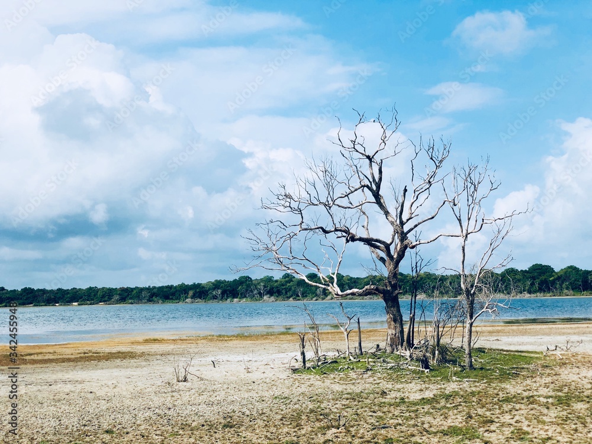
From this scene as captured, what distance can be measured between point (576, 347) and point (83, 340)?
1452 inches

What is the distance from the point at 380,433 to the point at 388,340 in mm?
9575

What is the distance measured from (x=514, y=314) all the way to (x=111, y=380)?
6211 cm

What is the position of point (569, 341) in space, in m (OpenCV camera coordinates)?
(14.33, 6.27, 27.03)

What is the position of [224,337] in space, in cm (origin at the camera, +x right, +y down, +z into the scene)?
(-563, 909, 4078)

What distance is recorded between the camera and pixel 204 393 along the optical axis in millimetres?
16344

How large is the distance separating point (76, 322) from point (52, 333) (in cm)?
2393

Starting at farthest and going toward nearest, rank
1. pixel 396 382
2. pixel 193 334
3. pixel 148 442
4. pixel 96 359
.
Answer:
pixel 193 334, pixel 96 359, pixel 396 382, pixel 148 442

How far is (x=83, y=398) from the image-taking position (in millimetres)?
16062

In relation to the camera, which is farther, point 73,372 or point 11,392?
point 73,372

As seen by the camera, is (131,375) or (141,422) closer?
(141,422)

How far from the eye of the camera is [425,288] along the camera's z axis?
2400cm

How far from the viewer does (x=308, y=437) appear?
1156 centimetres

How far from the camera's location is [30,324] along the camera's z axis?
74625 millimetres

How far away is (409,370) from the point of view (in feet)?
59.7

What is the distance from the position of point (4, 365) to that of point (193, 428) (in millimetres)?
16655

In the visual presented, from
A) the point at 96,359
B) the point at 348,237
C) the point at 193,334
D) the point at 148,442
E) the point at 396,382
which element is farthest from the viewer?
the point at 193,334

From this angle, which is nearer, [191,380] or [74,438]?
[74,438]

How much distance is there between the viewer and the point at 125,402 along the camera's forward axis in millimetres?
15391

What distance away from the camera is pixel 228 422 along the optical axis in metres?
13.0

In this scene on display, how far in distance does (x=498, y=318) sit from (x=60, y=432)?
55.9 m

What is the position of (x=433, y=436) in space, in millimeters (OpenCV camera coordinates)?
(3009, 4691, 11289)

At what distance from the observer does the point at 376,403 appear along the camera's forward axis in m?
14.1
